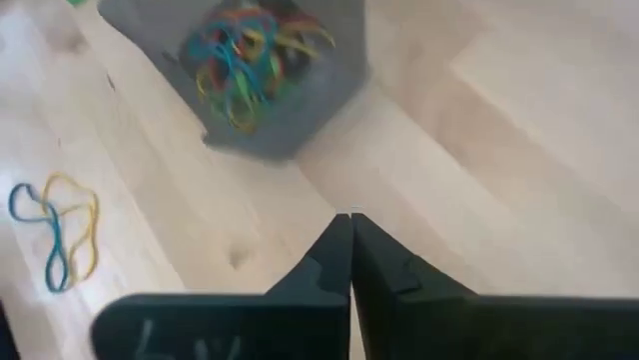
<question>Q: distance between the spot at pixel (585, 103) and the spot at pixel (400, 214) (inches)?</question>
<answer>5.7 inches.</answer>
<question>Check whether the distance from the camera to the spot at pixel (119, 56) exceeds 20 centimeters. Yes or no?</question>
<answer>Yes.</answer>
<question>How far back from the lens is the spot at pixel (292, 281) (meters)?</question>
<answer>0.063 meters.</answer>
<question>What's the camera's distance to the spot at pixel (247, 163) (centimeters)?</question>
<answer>28.3 centimeters.</answer>
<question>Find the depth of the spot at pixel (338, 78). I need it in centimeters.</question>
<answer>27.2 centimeters.</answer>
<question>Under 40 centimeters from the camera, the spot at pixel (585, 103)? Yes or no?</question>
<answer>Yes.</answer>
